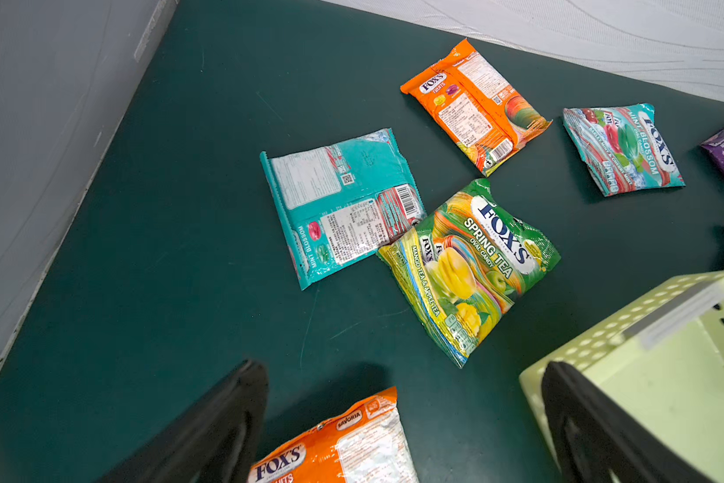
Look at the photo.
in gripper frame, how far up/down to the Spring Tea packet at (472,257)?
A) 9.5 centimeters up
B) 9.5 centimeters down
B
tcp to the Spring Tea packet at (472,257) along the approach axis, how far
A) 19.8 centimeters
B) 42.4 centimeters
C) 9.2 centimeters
A
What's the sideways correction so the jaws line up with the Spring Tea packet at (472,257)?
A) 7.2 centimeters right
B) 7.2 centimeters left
A
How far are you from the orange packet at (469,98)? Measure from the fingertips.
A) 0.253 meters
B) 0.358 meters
B
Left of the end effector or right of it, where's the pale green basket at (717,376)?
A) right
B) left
A
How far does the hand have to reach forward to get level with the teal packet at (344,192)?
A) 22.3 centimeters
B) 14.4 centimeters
A
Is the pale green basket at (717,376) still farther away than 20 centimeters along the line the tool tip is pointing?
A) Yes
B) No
B
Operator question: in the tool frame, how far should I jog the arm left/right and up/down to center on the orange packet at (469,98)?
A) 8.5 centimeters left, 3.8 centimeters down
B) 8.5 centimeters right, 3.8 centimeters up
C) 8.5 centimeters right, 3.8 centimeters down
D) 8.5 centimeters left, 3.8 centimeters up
B
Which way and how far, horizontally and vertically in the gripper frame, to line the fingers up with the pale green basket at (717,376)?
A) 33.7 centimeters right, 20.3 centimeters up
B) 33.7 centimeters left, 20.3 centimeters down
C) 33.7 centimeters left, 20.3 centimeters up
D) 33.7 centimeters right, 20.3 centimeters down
D
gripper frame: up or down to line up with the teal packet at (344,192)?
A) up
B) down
B
